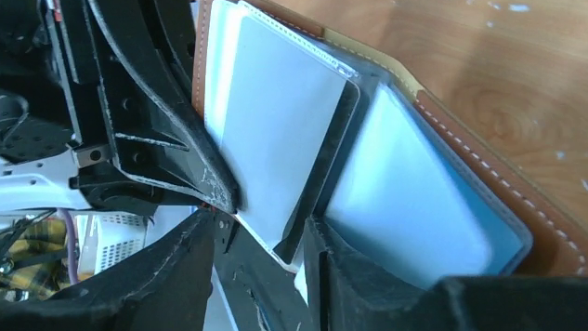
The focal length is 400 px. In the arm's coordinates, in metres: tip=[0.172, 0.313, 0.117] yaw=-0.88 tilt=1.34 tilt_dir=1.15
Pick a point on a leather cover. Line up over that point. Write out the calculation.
Leather cover: pixel (568, 253)
Spot straight below the gripper: (284, 218)
Error right in the picture ~ 0.087 m
Error up in the picture ~ -0.012 m
Picture right, in the arm's axes = (cos(yaw), sin(yaw)) = (cos(-0.88), sin(-0.88)) = (0.637, -0.771)
Picture up, in the arm's axes = (-sin(yaw), cos(yaw)) = (0.771, 0.637)
Move = error right * picture right + error up * picture up = 0.087 * (0.637, -0.771) + (-0.012) * (0.771, 0.637) = (0.046, -0.075) m
Target = tip + move = (0.172, 0.313) + (0.046, -0.075) = (0.218, 0.238) m
Distance to move = sqrt(0.046**2 + (-0.075)**2) = 0.088 m
Already lined up (within 0.02 m)? 0.088 >= 0.02, so no
